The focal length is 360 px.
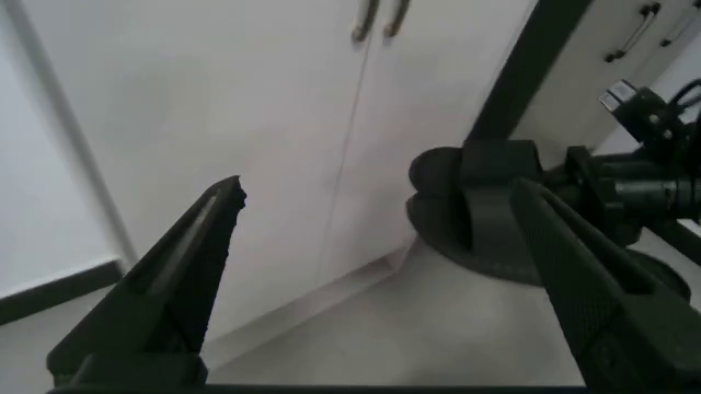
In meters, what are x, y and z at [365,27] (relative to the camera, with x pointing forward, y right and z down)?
(0.259, 0.014, -0.127)

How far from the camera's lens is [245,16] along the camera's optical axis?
0.204 meters

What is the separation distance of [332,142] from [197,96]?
0.425 ft

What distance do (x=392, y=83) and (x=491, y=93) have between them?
0.597 feet

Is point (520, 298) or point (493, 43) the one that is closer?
point (493, 43)

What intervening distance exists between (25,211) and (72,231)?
0.091 ft

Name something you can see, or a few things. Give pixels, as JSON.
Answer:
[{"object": "black slippers", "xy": [481, 208]}]

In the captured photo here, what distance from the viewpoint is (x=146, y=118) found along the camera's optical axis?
0.203 metres

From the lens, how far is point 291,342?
2.234 ft

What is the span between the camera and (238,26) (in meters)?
0.205

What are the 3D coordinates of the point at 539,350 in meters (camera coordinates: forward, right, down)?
(0.781, 0.427, 0.330)

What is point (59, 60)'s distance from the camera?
6.38 inches

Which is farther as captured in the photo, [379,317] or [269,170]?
[379,317]

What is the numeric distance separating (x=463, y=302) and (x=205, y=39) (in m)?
0.781

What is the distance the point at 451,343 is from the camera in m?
0.748

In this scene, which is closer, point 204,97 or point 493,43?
point 204,97

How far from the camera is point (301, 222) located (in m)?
0.365

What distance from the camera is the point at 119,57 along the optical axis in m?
0.177
